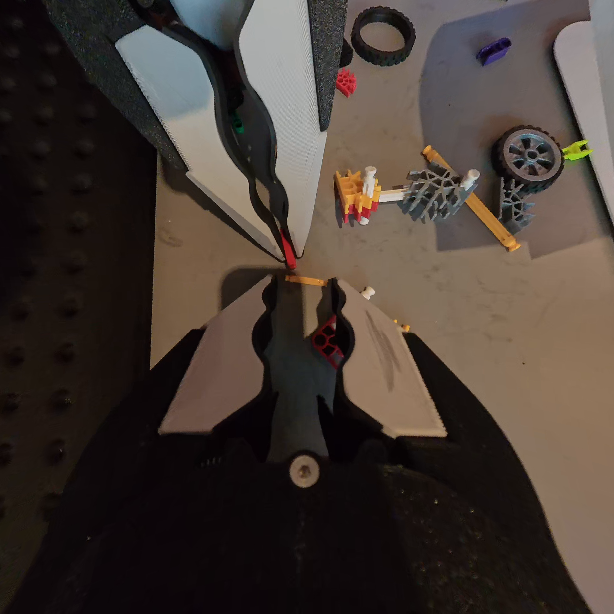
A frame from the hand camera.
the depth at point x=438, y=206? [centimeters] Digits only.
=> 14.6
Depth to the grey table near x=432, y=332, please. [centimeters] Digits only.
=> 15.3
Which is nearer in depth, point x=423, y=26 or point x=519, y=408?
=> point x=519, y=408
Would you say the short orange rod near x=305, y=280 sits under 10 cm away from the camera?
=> nope
